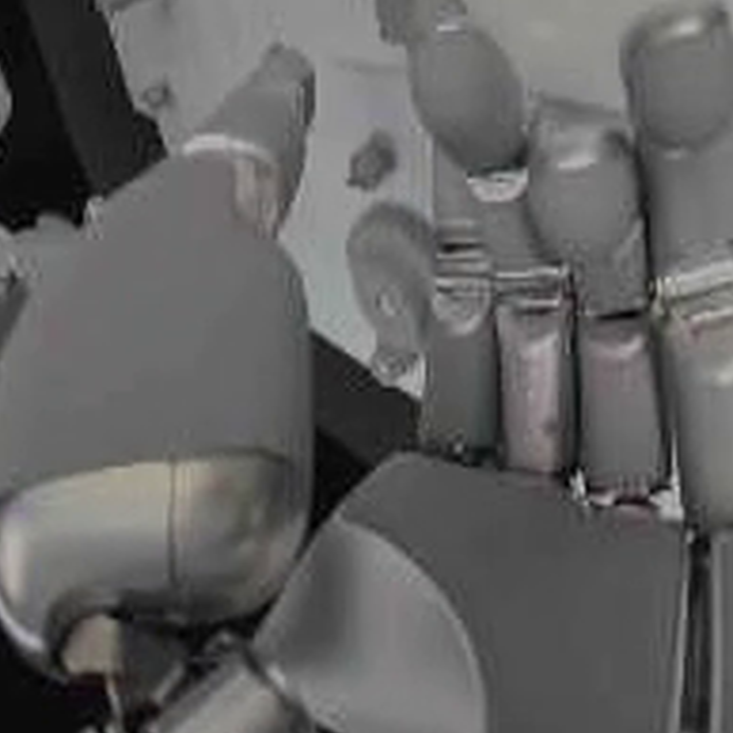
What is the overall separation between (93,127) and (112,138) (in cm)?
5.8

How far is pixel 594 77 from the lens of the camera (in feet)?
0.374

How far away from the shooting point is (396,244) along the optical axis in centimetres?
20.3

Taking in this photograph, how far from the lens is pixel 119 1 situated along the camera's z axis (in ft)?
0.619

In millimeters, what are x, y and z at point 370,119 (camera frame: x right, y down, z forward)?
(1, -75, 191)

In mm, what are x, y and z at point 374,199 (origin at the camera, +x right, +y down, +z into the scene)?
(3, -57, 218)

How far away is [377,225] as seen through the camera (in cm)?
20.8

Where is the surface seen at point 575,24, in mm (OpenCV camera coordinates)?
(52, -65, 109)

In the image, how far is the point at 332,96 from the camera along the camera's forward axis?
19.8 centimetres

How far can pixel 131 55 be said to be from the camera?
0.280 metres

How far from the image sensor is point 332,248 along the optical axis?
0.872 ft

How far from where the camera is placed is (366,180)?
188 mm

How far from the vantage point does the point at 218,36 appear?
8.26 inches
